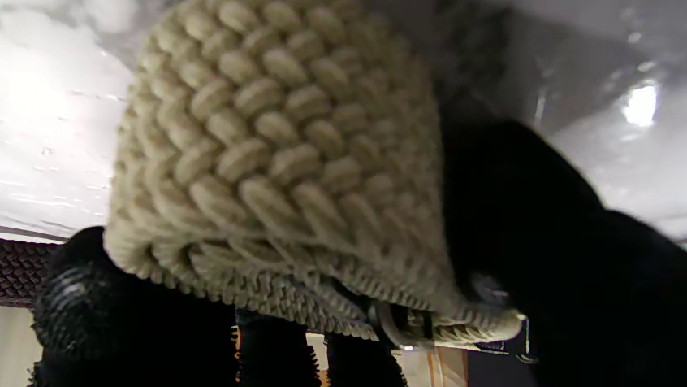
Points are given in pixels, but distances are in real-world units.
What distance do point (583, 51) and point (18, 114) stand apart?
0.108 metres

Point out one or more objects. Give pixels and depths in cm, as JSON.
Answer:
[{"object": "rolled tan belt", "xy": [279, 154], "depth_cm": 5.4}]

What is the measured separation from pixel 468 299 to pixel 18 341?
536 mm

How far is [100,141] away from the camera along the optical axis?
0.334 feet

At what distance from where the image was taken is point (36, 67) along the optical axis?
74 mm

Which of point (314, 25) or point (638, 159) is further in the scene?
point (638, 159)

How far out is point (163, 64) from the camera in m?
0.059

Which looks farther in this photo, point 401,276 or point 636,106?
point 636,106

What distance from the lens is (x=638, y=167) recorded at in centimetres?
10.8

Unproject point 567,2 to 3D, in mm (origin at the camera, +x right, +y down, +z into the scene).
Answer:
(28, -24, 61)

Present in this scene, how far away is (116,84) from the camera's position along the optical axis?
7.9cm

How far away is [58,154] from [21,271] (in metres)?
0.133

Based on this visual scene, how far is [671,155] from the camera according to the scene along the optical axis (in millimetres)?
102

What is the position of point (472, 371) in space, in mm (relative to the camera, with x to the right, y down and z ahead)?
(127, 179, 458)

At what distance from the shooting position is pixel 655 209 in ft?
0.444

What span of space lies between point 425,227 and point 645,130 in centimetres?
5.5

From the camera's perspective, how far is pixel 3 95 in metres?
0.083
